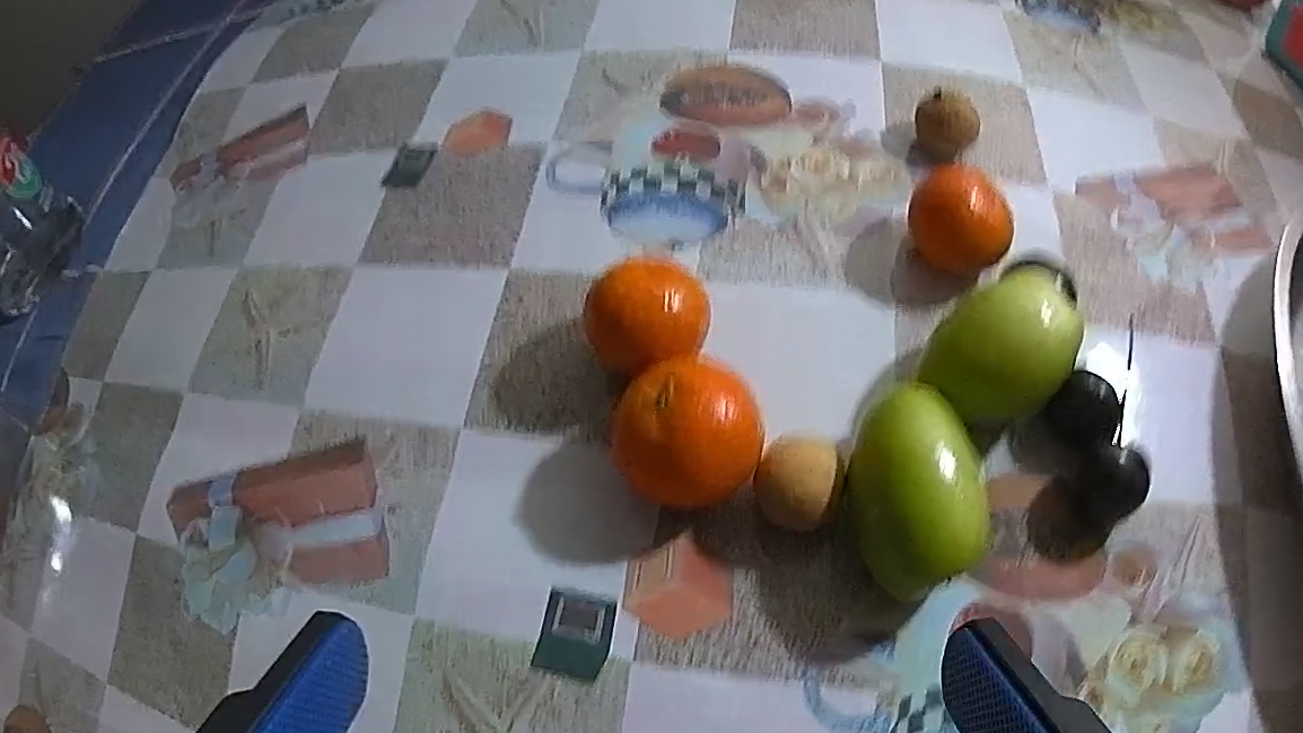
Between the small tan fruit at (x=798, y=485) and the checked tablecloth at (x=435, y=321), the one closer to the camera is the small tan fruit.
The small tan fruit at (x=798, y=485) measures 2.3 cm across.
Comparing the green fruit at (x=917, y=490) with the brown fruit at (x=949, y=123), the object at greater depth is the brown fruit.
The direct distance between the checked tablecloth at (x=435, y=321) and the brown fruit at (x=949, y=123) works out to 20.0 cm.
